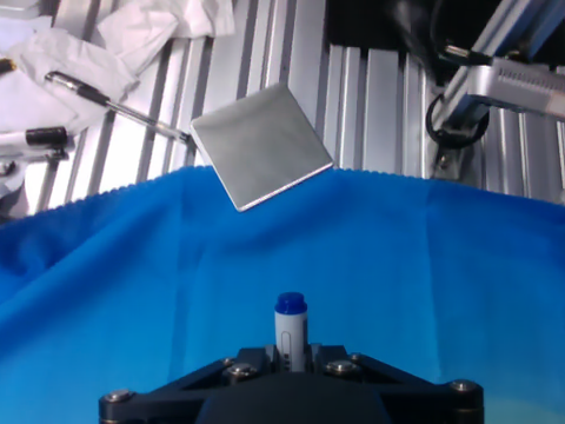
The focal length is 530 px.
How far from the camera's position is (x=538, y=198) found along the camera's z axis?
499 millimetres

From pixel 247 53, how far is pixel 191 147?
0.117 m

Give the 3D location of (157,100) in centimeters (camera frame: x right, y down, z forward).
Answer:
(-12.0, -10.7, 51.4)

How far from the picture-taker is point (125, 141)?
50.0 centimetres

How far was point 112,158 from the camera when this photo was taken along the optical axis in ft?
1.621

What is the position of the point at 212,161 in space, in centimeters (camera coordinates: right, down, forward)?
(-6.3, -4.5, 48.3)

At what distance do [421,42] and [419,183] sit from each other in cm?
14.5

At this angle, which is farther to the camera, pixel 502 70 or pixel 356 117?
pixel 356 117

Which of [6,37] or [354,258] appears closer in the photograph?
[354,258]

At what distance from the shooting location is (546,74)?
321mm

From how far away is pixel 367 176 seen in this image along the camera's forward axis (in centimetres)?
48.5

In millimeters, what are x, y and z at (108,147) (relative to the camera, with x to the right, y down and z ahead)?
(-160, -59, 497)

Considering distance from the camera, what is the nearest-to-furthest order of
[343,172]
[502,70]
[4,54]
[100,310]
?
1. [502,70]
2. [100,310]
3. [343,172]
4. [4,54]

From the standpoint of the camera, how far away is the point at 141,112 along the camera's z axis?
0.509 metres

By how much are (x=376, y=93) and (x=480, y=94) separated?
0.690 feet

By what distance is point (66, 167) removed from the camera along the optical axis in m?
0.490

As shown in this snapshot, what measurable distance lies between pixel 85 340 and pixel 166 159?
0.171 meters

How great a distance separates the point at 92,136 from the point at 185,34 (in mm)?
137

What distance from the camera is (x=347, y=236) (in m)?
0.476

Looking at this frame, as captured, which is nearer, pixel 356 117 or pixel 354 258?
pixel 354 258

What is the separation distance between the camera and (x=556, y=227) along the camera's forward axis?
485 millimetres

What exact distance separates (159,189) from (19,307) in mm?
144

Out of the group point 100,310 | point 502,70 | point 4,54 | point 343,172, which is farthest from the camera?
point 4,54
